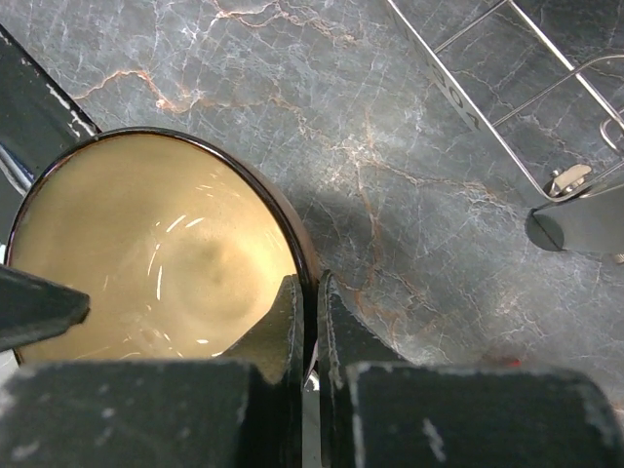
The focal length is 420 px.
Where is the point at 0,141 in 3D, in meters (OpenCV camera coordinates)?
(-0.233, -0.069, 0.315)

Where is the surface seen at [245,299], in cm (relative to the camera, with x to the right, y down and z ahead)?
(-3.1, 3.1, 19.9)

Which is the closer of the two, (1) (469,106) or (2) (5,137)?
(1) (469,106)

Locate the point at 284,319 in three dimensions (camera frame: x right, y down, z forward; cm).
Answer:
(-0.6, 2.0, 9.9)

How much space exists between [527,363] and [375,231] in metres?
0.094

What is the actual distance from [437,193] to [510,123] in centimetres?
4.6

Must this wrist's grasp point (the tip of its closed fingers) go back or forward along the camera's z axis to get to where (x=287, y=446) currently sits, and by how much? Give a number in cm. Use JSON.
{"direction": "back", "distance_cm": 8.9}

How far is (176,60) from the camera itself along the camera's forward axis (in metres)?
0.264

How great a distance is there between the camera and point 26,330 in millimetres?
113

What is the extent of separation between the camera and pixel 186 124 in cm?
26.1

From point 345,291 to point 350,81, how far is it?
112 mm

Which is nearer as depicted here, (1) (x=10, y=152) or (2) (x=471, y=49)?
(2) (x=471, y=49)

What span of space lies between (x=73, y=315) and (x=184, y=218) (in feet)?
0.257

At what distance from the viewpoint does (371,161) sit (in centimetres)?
22.0

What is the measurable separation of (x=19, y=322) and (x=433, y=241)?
6.67 inches

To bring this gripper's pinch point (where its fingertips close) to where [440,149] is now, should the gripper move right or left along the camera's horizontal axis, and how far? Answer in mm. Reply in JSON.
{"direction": "right", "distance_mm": 63}

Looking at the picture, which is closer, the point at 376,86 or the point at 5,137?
the point at 376,86

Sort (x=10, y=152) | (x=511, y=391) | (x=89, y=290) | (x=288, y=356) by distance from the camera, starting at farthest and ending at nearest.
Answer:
(x=10, y=152) > (x=89, y=290) > (x=288, y=356) > (x=511, y=391)

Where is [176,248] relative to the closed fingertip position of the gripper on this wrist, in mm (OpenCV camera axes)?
(-64, -11, 50)

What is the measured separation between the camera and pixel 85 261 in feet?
0.606

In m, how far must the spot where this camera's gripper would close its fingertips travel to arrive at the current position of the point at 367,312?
0.079

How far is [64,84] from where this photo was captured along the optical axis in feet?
0.977

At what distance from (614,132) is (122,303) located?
0.768 ft

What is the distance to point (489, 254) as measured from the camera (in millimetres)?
199

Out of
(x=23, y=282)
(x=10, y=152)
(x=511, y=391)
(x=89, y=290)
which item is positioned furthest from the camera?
(x=10, y=152)

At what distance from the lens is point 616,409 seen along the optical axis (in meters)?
0.180

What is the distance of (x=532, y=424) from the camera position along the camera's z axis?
0.031 m
